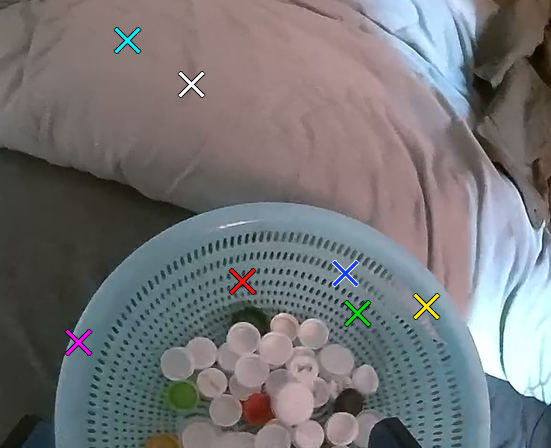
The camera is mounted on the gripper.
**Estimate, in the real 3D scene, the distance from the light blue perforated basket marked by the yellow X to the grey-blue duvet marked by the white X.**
35.0 cm.

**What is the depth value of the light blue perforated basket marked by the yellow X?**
35.5 cm.

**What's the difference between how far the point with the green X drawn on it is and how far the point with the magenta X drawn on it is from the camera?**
14.3 cm.

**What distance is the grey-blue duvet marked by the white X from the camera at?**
44.9 cm.

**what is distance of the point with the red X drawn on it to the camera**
38.4 cm.

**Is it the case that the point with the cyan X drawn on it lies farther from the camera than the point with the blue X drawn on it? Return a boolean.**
True

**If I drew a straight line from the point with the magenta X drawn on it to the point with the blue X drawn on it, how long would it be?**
24.9 cm.

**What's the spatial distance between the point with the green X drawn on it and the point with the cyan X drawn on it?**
45.1 cm.

